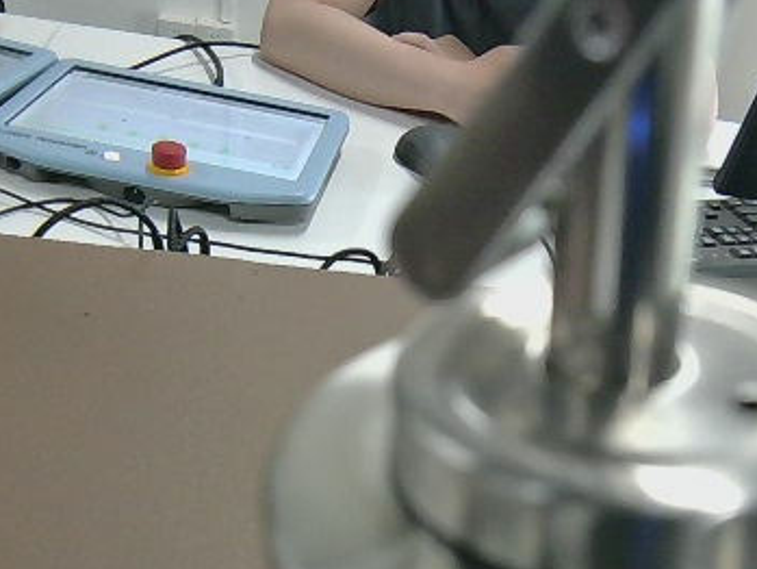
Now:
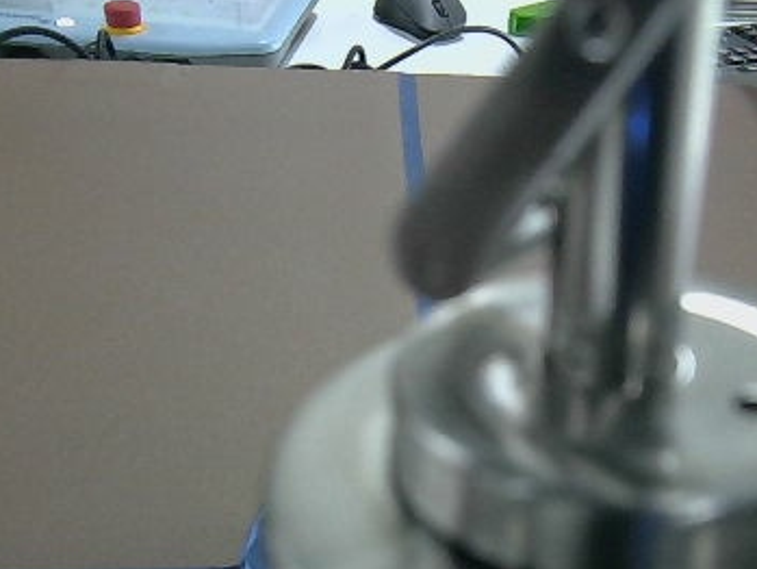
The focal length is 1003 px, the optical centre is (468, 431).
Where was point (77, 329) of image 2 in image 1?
out of view
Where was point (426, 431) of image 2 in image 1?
moved
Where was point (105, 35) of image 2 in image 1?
[151, 175]
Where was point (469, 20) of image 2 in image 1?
hidden
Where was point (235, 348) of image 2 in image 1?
out of view
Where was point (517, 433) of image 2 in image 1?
moved
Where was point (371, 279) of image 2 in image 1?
hidden
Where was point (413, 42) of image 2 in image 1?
hidden
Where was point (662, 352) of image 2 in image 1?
moved
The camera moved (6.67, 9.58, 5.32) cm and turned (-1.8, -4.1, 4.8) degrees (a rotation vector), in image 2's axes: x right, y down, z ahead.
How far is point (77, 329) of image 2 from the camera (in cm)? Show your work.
In image 1: out of view, so can't triangulate
Depth by eye ≈ 37.5 cm
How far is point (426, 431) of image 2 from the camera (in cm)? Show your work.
In image 1: it moved, so can't triangulate
Depth by eye ≈ 13.8 cm
